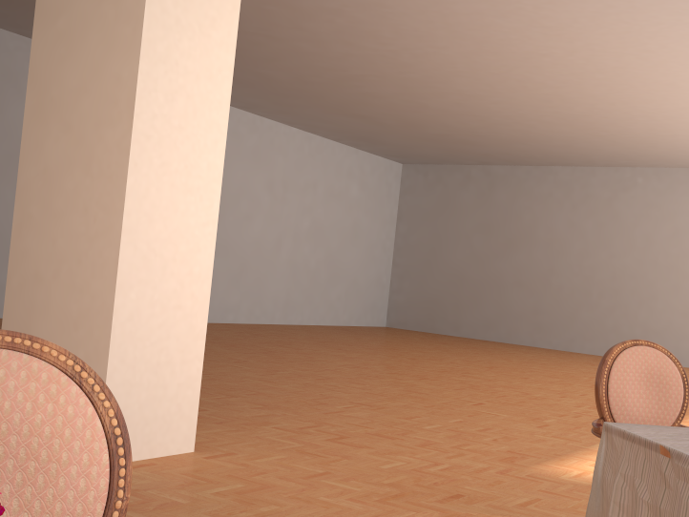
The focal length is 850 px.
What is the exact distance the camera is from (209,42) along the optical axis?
4.66 metres

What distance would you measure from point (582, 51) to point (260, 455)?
696 cm

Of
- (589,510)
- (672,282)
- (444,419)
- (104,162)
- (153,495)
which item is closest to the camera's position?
(589,510)

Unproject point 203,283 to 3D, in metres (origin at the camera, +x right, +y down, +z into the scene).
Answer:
(-0.78, 0.14, 4.75)

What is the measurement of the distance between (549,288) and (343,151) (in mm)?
5426

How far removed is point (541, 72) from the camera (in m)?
11.0

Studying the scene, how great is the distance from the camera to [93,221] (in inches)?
173

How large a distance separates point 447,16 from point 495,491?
614cm

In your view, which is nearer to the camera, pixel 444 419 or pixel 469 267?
pixel 444 419

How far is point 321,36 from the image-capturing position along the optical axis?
10.6m

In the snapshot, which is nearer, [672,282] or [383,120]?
[383,120]

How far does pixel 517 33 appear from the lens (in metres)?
9.50

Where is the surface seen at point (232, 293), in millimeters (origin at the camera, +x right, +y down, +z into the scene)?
(-2109, 661, 16130)

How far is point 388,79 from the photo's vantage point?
12338mm

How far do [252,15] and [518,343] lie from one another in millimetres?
10918

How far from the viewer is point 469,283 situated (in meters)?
19.4

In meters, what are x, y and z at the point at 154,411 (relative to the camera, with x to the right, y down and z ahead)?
(-1.00, 0.81, 4.51)

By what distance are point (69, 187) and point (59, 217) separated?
0.56 ft

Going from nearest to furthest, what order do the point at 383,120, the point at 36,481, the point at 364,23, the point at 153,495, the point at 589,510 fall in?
the point at 36,481
the point at 589,510
the point at 153,495
the point at 364,23
the point at 383,120

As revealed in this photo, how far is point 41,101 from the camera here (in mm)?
4719

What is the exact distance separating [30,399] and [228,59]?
12.7 ft

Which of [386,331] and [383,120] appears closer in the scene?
[383,120]

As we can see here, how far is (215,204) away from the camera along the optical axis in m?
4.78
